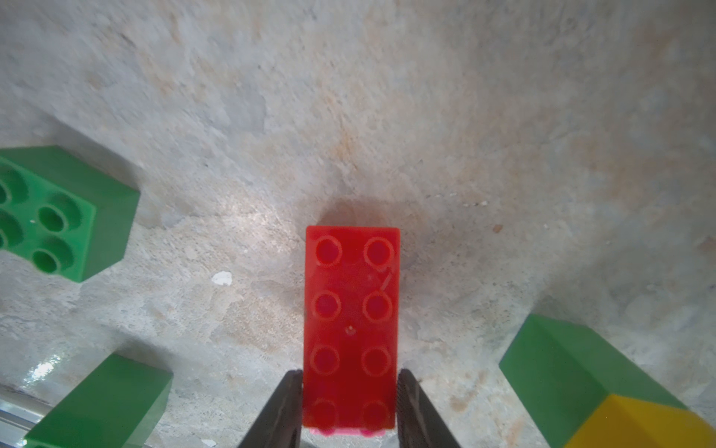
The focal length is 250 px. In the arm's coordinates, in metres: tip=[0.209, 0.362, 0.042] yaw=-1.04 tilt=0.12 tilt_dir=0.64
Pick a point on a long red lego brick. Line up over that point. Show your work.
Long red lego brick: at (350, 310)
Going straight down, the gripper lands at: (349, 380)
Error right in the image ≈ 0.000 m
Error up in the image ≈ 0.029 m
Image right, in the arm's axes = (cos(yaw), sin(yaw)) = (cos(-1.04), sin(-1.04)) = (0.506, -0.862)
Image up, in the arm's axes = (-sin(yaw), cos(yaw)) = (0.862, 0.506)
Move = error right × image right + error up × image up = 0.000 × (0.506, -0.862) + 0.029 × (0.862, 0.506) = (0.025, 0.015) m
Goal = tip + move = (0.209, 0.362) + (0.025, 0.015) = (0.234, 0.377) m
Length of the move = √(0.025² + 0.015²) = 0.029 m
Lined up before the move (within 0.02 m)? 0.029 ≥ 0.02, so no
